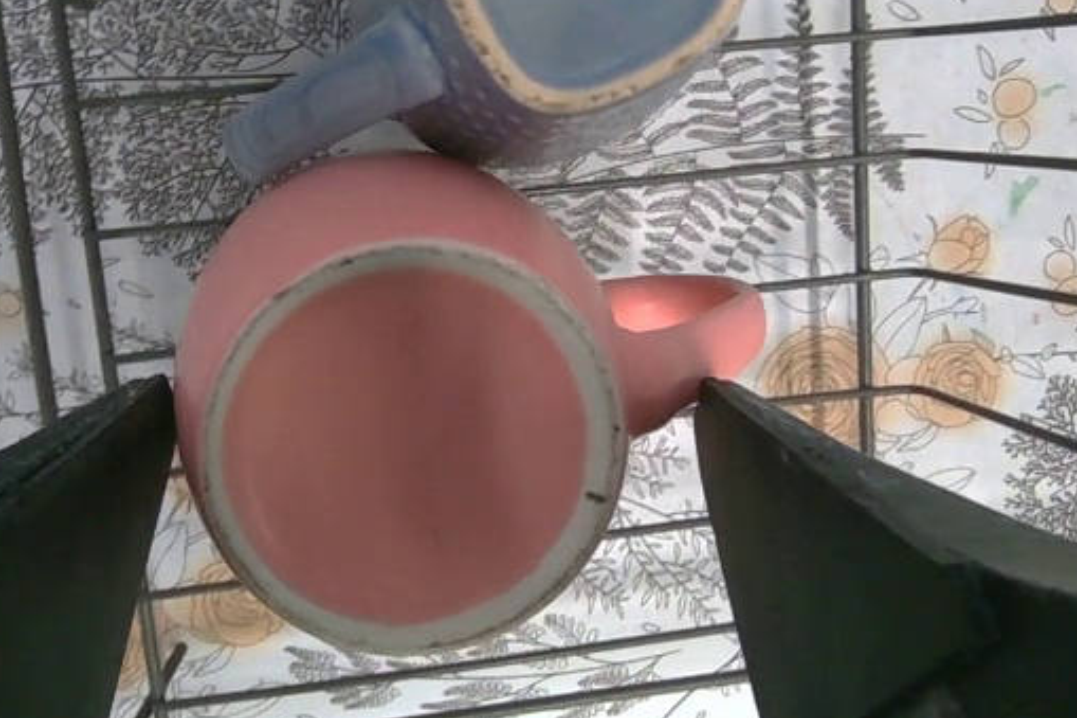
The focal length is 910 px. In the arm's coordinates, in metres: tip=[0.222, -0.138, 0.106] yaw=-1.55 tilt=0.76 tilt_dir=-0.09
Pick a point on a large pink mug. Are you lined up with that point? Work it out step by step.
Large pink mug: at (426, 380)
Where the gripper would land if it went straight down: (433, 399)
Error right in the image ≈ -0.003 m
Error up in the image ≈ 0.008 m
Image right, in the arm's axes = (cos(yaw), sin(yaw)) = (cos(-1.55), sin(-1.55)) = (0.021, -1.000)
Image up, in the arm's axes = (-sin(yaw), cos(yaw)) = (1.000, 0.021)
Move = error right * image right + error up * image up = -0.003 * (0.021, -1.000) + 0.008 * (1.000, 0.021) = (0.008, 0.003) m
Target = tip + move = (0.222, -0.138) + (0.008, 0.003) = (0.230, -0.135) m
Length of the move = sqrt(0.008^2 + 0.003^2) = 0.009 m
Lined up (within 0.02 m)? 0.009 < 0.02, so yes
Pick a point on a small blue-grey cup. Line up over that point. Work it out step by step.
Small blue-grey cup: at (470, 9)
Where the gripper would land if it went straight down: (433, 399)
Error right in the image ≈ 0.004 m
Error up in the image ≈ 0.060 m
Image right, in the arm's axes = (cos(yaw), sin(yaw)) = (cos(-1.55), sin(-1.55)) = (0.021, -1.000)
Image up, in the arm's axes = (-sin(yaw), cos(yaw)) = (1.000, 0.021)
Move = error right * image right + error up * image up = 0.004 * (0.021, -1.000) + 0.060 * (1.000, 0.021) = (0.060, -0.003) m
Target = tip + move = (0.222, -0.138) + (0.060, -0.003) = (0.282, -0.141) m
Length of the move = sqrt(0.060^2 + (-0.003)^2) = 0.060 m
Lined up to begin with (within 0.02 m)? 0.060 >= 0.02, so no
